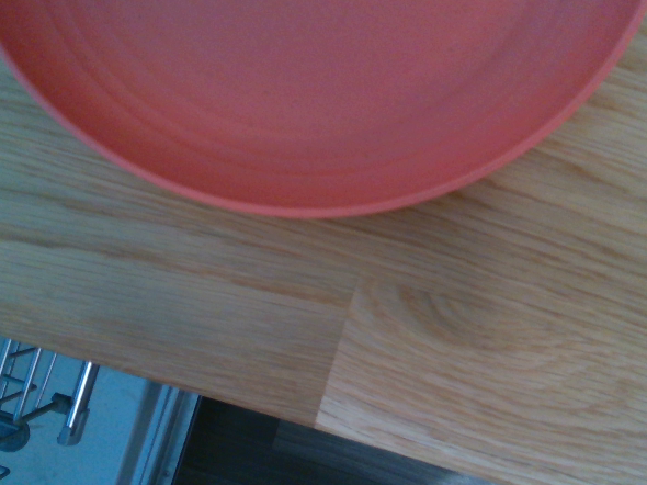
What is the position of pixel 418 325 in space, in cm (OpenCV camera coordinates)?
(3.0, 2.6, 20.8)

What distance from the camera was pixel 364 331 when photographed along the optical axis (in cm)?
20.8

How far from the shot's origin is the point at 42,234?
208mm

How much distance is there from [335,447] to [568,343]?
0.767m

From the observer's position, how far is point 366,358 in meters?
0.208

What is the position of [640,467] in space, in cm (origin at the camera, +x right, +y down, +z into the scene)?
(9.8, 7.0, 20.8)

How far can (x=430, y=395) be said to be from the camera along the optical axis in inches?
8.17

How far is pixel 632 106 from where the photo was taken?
0.209 metres

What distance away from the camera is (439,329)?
20.8cm

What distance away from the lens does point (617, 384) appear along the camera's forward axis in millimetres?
208

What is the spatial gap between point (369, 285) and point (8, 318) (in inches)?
4.42

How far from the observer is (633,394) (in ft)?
0.682

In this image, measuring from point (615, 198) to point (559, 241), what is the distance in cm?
2.2

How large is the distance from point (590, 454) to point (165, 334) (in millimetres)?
137

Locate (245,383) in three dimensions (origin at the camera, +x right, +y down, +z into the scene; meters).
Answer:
(-0.024, 0.044, 0.207)

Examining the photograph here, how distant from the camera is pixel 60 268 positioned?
0.208 metres

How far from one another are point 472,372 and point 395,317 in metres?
0.029

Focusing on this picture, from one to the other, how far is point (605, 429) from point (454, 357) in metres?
0.051
